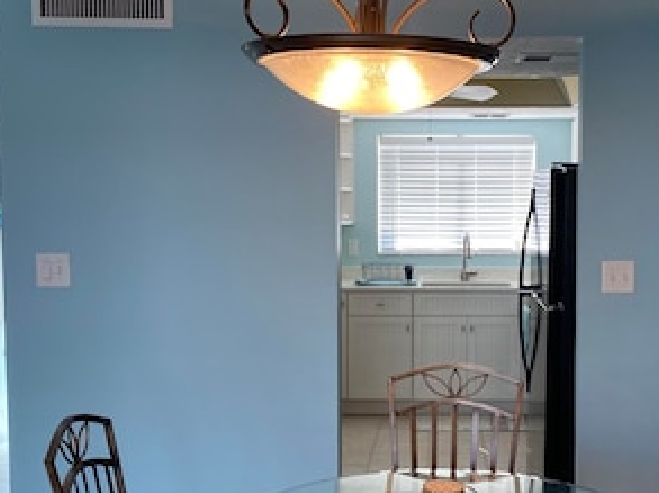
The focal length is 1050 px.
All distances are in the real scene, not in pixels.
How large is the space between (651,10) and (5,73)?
226 cm

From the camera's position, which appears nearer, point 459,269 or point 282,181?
point 282,181

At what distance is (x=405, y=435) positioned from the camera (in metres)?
5.87

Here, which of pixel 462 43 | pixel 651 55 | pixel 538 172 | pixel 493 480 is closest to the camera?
pixel 462 43

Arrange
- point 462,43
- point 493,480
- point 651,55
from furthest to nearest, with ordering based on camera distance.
point 651,55, point 493,480, point 462,43

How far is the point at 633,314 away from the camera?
11.9 feet

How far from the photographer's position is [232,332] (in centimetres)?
383

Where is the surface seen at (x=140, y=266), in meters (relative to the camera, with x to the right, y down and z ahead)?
(-0.67, 0.08, 3.84)

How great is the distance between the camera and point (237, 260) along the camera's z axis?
3.81 metres

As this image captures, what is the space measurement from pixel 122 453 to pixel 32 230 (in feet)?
2.82

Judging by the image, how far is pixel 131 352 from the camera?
3.86 m

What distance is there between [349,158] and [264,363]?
12.4ft

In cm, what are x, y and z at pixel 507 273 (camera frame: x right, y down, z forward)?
(126, 19, 736)

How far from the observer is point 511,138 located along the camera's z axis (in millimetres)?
7370

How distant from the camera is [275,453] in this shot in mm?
3833

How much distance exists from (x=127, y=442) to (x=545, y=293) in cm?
176

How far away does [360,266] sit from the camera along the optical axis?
750 cm

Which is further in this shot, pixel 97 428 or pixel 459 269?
pixel 459 269

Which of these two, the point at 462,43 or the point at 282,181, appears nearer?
the point at 462,43

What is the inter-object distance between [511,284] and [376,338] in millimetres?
1020

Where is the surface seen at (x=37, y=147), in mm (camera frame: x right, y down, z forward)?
(-1022, -345, 3851)

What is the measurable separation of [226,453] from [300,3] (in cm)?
163

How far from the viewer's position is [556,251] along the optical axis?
159 inches
